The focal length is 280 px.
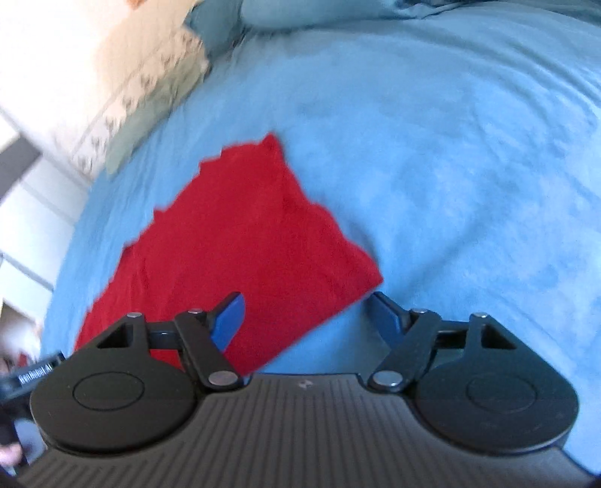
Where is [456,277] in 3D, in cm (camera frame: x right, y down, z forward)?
(6.1, 1.6, 9.9)

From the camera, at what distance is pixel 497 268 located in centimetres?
9.0

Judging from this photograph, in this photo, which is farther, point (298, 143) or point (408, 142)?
point (298, 143)

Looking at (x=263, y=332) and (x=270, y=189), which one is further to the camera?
(x=270, y=189)

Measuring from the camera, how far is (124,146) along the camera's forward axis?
3.142 ft

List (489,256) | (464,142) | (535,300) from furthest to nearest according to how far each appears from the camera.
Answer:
(464,142), (489,256), (535,300)

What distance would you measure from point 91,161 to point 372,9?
1756 millimetres

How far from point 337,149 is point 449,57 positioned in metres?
0.126

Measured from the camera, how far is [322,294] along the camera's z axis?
0.128 metres

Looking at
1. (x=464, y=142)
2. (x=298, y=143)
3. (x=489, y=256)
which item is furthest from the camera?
(x=298, y=143)

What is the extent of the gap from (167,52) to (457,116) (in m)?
1.552

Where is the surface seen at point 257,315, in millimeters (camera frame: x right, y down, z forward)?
(-25, 41, 140)

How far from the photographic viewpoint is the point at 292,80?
30.5cm

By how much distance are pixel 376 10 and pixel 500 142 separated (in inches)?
10.89

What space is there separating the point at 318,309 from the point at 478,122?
13.8 centimetres

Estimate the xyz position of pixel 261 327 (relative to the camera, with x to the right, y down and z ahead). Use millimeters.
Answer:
(-22, 46, 136)

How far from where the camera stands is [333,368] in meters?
0.118

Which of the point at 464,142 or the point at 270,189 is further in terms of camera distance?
the point at 270,189

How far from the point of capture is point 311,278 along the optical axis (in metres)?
0.134

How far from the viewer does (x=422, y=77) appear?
175 millimetres

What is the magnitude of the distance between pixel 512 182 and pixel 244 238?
0.153m

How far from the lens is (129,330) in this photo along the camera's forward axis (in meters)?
0.075

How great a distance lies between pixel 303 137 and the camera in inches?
8.65
